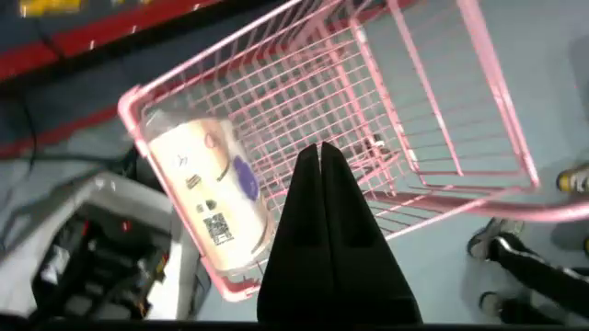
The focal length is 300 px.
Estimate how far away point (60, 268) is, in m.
0.822
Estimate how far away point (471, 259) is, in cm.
127.7
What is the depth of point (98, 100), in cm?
96.2
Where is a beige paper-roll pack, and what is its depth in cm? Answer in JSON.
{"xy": [197, 151], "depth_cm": 35.3}
